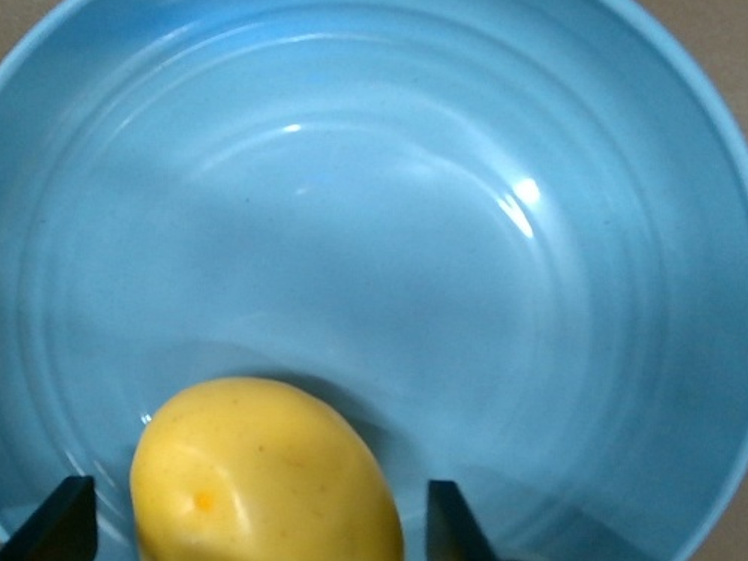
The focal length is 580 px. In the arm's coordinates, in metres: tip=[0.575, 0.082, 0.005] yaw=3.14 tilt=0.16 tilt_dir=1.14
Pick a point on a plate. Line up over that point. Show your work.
Plate: pixel (396, 168)
Spot straight below the gripper: (266, 494)
Error right in the image ≈ 0.034 m
Error up in the image ≈ 0.090 m
Image right, in the arm's axes = (cos(yaw), sin(yaw)) = (cos(3.14), sin(3.14)) = (-1.000, 0.002)
Image up, in the arm's axes = (-sin(yaw), cos(yaw)) = (-0.002, -1.000)
Move = error right × image right + error up × image up = 0.034 × (-1.000, 0.002) + 0.090 × (-0.002, -1.000) = (-0.034, -0.090) m
Goal = tip + move = (0.575, 0.082) + (-0.034, -0.090) = (0.541, -0.008) m
Length of the move = √((-0.034)² + (-0.090)²) = 0.096 m
Already lined up (within 0.02 m)? 0.096 ≥ 0.02, so no
